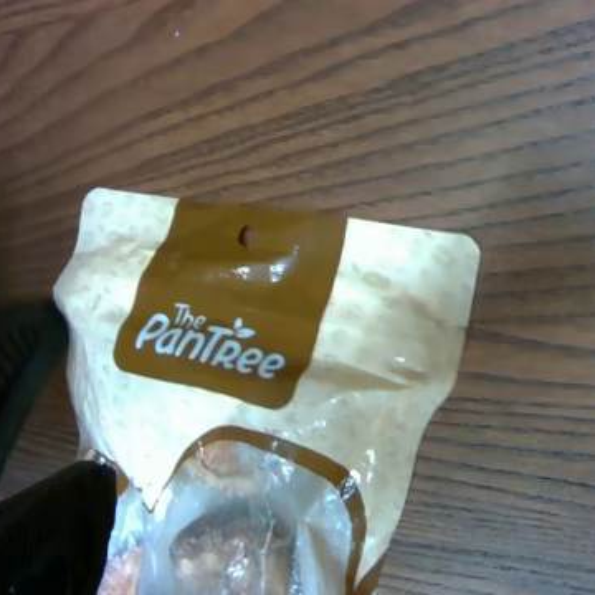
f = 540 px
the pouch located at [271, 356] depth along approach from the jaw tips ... 2.9 inches
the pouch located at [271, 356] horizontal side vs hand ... Left
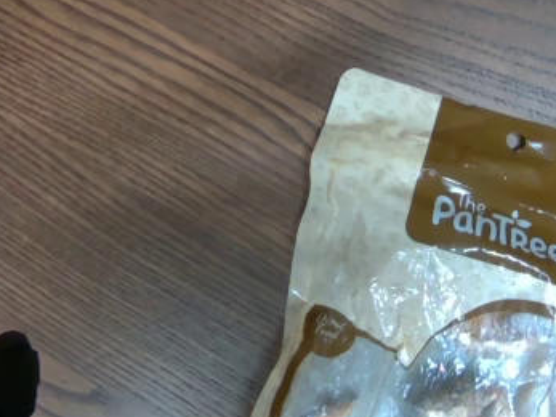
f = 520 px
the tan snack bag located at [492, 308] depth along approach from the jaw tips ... 3.3 inches
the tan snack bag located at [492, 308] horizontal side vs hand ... Right
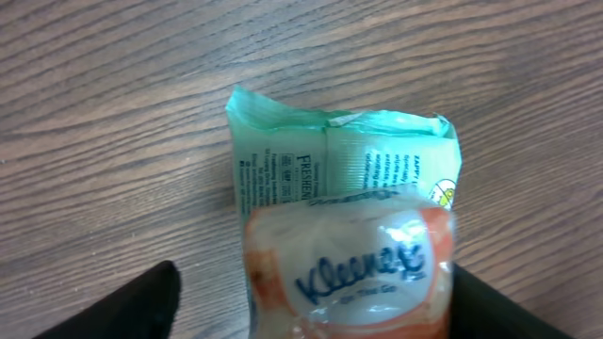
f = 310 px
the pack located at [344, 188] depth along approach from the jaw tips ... 0.4 inches
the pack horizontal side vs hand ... Right
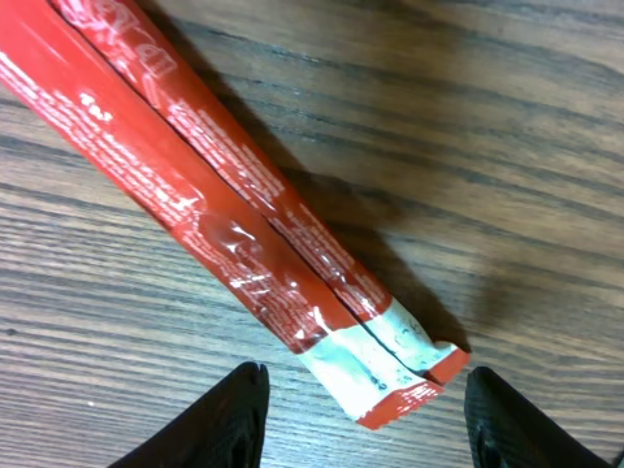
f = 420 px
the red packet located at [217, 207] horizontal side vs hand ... Left
